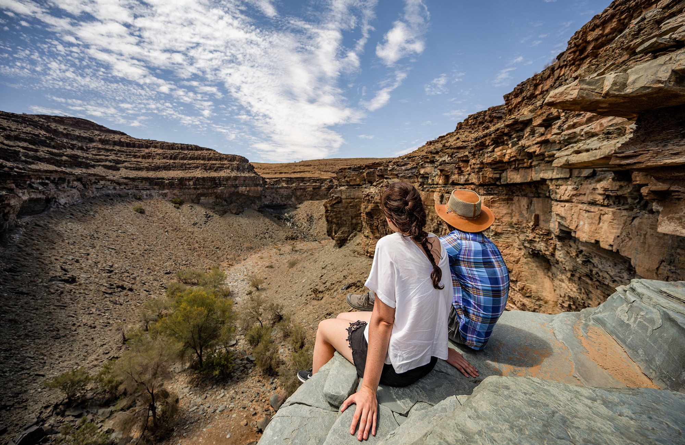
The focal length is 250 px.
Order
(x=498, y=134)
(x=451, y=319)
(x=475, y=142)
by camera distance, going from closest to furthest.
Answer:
1. (x=451, y=319)
2. (x=498, y=134)
3. (x=475, y=142)

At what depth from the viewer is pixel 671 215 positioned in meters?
2.78

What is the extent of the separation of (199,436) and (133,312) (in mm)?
9403

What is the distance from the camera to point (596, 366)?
2.18 metres

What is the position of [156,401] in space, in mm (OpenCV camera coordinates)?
(-5582, 5356, 7402)

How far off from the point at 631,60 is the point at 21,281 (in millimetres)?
20725

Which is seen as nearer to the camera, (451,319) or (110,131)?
(451,319)

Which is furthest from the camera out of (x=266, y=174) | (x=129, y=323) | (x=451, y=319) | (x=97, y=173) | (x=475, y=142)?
(x=266, y=174)

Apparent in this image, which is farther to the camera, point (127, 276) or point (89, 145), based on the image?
point (89, 145)

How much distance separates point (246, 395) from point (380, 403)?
812cm

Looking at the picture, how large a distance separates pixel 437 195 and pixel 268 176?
4118 cm

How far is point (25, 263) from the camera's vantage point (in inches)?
493

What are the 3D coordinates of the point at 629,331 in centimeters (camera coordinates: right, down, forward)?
(277, 105, 239)

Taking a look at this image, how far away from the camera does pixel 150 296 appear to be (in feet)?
48.1

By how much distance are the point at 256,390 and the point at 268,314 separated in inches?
188

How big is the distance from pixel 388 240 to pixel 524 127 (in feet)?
21.3

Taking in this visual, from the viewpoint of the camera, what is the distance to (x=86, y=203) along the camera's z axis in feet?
71.2

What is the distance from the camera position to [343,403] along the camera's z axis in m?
1.77

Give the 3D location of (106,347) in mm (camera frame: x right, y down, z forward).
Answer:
(-9519, 5060, 9969)

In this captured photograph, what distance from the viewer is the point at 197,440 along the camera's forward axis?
649 centimetres

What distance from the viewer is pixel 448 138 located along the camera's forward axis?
1543cm

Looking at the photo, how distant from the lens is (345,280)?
12.0 meters
